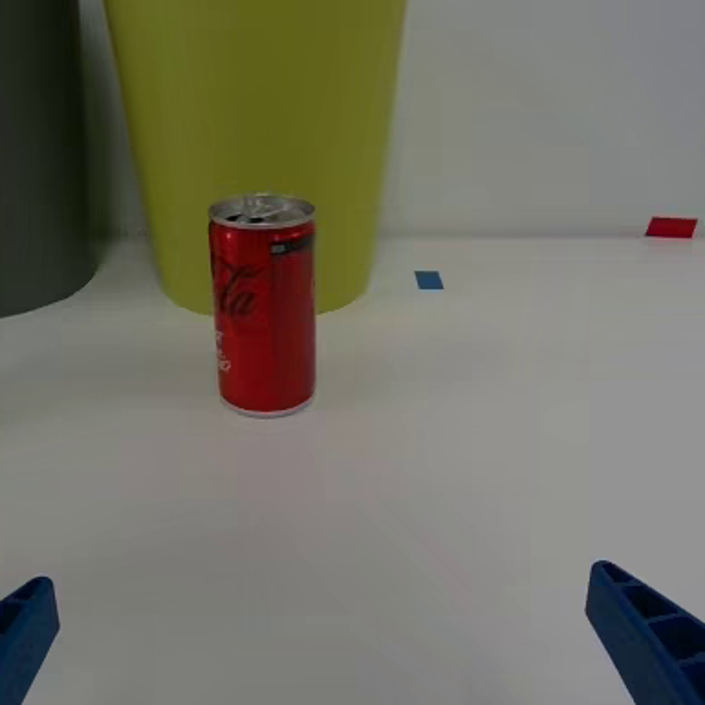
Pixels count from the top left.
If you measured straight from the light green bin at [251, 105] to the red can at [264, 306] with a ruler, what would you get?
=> About 13.5 cm.
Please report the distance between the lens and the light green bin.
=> The depth is 40.4 cm.
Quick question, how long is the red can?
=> Probably 11.2 cm.
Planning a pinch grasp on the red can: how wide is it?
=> 5.0 cm wide.
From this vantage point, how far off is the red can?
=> Looks like 34.5 cm.
